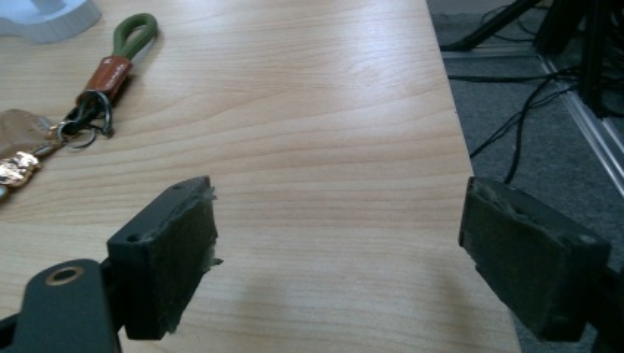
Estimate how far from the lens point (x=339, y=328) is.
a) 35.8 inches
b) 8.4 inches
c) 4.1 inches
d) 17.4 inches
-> c) 4.1 inches
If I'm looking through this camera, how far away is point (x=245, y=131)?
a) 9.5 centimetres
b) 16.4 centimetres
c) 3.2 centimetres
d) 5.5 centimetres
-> b) 16.4 centimetres
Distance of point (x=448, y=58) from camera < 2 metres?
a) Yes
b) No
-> a) Yes
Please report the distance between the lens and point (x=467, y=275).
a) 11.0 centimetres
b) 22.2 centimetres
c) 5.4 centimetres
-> a) 11.0 centimetres
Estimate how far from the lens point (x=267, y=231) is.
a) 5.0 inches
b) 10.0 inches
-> a) 5.0 inches
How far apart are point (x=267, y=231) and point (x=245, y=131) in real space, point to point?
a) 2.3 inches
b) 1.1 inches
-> a) 2.3 inches
